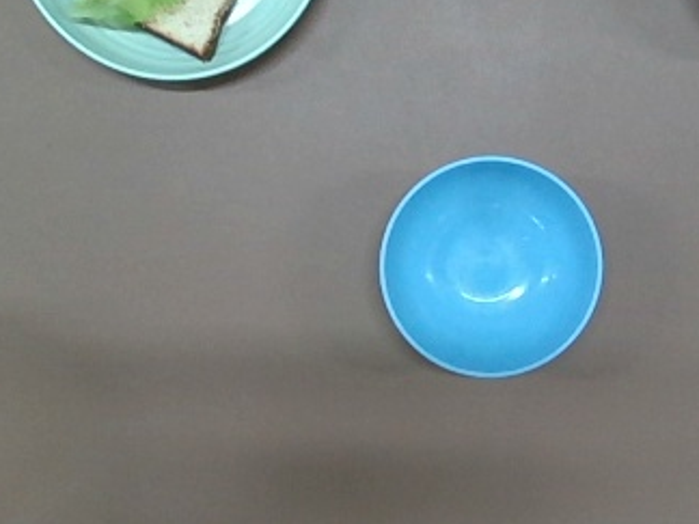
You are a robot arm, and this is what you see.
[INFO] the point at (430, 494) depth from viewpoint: 22.2 in.
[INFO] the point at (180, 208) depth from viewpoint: 22.0 in.
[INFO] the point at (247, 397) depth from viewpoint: 22.4 in.
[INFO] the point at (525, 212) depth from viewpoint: 20.5 in.
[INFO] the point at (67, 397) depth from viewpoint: 22.8 in.
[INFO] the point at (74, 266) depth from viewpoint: 22.4 in.
